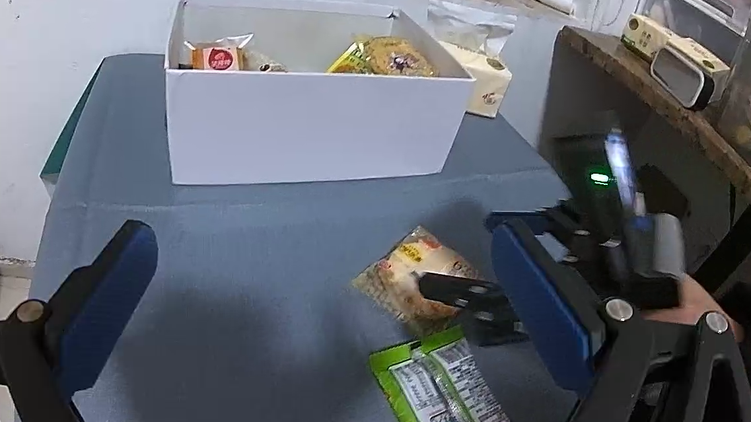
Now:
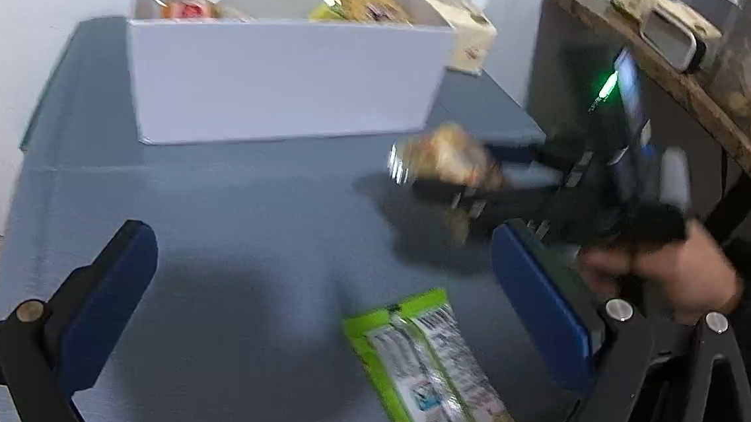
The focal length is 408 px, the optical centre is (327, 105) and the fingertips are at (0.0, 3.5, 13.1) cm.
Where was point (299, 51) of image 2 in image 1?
[327, 102]
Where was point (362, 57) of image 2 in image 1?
[384, 107]
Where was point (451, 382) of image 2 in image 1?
[467, 410]
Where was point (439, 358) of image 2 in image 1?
[456, 390]
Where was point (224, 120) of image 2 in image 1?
[252, 165]
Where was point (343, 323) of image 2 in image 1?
[368, 358]
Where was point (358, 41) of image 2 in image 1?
[381, 92]
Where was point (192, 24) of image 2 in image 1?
[224, 73]
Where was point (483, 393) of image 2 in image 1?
[496, 421]
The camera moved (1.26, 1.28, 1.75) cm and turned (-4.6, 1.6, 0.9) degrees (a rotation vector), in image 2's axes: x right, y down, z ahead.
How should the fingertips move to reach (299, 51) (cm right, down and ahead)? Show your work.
In image 1: (327, 102)
Lens distortion: small
Corrected for the turn = (327, 102) rotated by (4.6, -1.6, -0.9) degrees = (315, 69)
Shift in y = 69 - 51 = 18 px
Pixels from centre = 69 - 105 = -36 px
Depth = (focal length * move down - pixels from centre * move ahead) / shift = (408 * 1.28 - (-36) * 1.75) / 18 = (522.24 - (-63)) / 18 = 585.24 / 18 = 32.5 cm
Right of the camera = (x - centre x) * depth / focal length = (299 - 327) * 32.5 / 408 = -2.2 cm
Down from the camera = (y - centre y) * depth / focal length = (51 - 105) * 32.5 / 408 = -4.3 cm
From the fingertips = (right, down, depth) - fingertips = (-2.2, -4.3, 32.5) - (0.0, 3.5, 13.1) = (-2.2, -7.8, 19.4) cm
Between the fingers? no
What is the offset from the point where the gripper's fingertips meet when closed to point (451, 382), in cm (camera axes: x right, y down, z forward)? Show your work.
In image 1: (467, 410)
Lens distortion: too large to triangulate
Depth: about 19.4 cm
Right of the camera: about 7.4 cm
Down from the camera: about 16.6 cm
From the fingertips = (right, down, depth) - fingertips = (7.4, 16.6, 19.4) - (0.0, 3.5, 13.1) = (7.4, 13.1, 6.3) cm
Between the fingers? no
